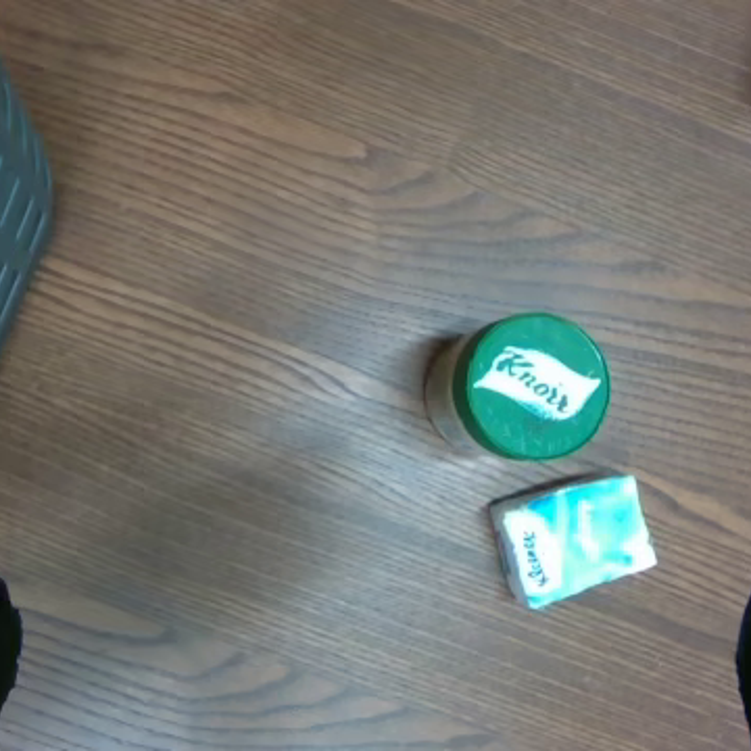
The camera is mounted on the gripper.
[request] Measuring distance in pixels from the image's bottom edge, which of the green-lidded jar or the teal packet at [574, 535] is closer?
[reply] The teal packet
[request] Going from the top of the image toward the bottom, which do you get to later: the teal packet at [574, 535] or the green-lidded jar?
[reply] The teal packet
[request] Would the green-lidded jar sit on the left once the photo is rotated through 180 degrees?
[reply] Yes
